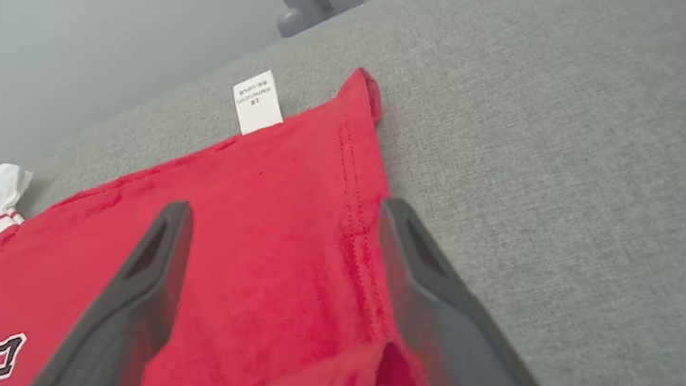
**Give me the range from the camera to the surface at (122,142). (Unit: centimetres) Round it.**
33cm

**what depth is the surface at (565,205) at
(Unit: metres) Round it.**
0.17m

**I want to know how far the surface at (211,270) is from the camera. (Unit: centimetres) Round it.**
21cm

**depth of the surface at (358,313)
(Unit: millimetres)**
168mm

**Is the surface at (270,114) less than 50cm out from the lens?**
yes

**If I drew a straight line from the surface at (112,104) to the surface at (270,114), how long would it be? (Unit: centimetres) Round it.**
53cm

